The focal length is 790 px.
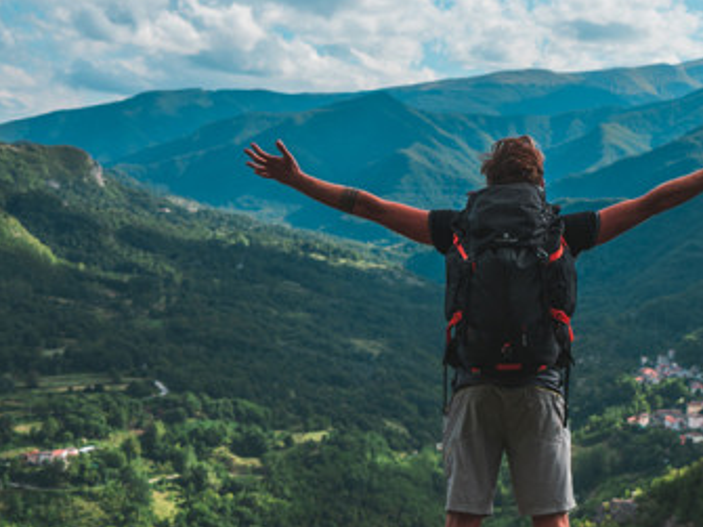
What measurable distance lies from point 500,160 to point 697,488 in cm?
5286

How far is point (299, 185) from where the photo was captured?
6475mm

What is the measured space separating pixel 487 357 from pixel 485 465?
31.4 inches

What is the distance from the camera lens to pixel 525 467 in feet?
16.7

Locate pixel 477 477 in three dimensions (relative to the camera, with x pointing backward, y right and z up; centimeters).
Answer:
(-522, 87, -146)

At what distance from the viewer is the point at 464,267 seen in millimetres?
5235

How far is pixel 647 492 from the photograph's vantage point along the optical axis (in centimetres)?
5503

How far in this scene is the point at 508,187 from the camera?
17.9 feet

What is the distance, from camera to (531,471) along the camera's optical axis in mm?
5077

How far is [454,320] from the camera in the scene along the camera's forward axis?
5.31 meters

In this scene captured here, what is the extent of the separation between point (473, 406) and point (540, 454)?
0.56 meters

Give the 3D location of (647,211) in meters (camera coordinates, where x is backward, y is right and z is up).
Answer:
(-5.34, 2.11, 0.38)

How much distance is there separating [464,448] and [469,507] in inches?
15.7

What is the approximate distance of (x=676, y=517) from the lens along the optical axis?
49.6 meters

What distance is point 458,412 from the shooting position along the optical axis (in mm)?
5366

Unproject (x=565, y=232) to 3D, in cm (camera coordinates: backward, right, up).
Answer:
(-543, 153, 22)
